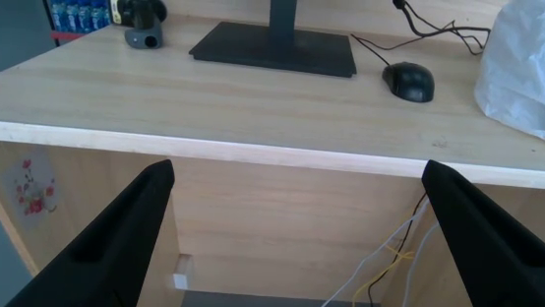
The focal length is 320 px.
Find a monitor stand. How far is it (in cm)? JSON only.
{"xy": [275, 47], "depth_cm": 45.6}
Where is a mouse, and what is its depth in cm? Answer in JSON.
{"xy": [409, 80], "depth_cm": 36.8}
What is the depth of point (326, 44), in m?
0.49
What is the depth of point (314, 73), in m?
0.42
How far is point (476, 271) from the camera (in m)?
0.10
